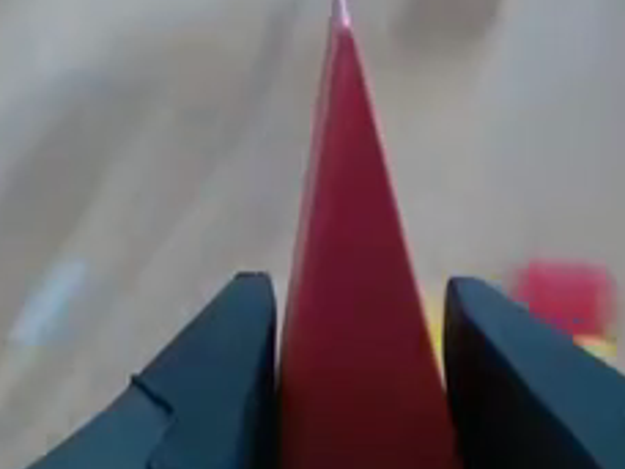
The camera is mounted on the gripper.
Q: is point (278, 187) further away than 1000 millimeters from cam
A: No
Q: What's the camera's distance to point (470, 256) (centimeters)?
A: 37.9 centimeters
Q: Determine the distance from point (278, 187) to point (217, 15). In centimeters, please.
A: 12.5 centimeters
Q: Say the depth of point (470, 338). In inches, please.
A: 3.6 inches
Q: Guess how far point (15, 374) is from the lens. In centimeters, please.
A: 36.0 centimeters
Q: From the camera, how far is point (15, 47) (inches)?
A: 18.5 inches
